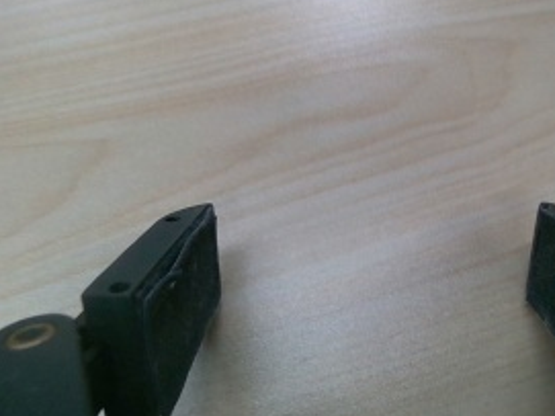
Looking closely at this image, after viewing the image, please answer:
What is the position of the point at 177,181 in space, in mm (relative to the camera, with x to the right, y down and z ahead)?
(-27, -7, 124)

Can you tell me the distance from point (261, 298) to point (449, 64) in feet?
0.296

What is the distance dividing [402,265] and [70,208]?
0.287ft

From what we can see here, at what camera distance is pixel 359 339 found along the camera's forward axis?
0.102 meters

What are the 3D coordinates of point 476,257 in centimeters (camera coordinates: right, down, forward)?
(5.0, 1.2, 10.7)

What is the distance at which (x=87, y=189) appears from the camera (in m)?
0.126

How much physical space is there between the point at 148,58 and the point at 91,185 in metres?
0.045

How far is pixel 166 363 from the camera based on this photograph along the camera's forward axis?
0.232ft

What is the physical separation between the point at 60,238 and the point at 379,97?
0.095 meters

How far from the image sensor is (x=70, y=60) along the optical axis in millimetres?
146

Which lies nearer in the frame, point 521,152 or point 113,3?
point 521,152

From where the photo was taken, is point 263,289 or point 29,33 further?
point 29,33

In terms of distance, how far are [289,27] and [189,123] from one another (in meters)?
0.046

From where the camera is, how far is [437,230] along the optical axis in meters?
0.110

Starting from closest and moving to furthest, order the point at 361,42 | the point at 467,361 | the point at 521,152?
the point at 467,361 < the point at 521,152 < the point at 361,42

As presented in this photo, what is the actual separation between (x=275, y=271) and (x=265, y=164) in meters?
0.030

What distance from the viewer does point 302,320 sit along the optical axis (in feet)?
0.345

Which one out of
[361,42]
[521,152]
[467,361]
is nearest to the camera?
[467,361]

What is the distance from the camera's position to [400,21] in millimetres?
140

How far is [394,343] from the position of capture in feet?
0.330

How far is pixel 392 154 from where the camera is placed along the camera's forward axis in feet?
0.396

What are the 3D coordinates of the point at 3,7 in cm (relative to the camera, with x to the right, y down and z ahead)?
(-9.0, -6.6, 15.8)

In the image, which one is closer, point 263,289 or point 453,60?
point 263,289
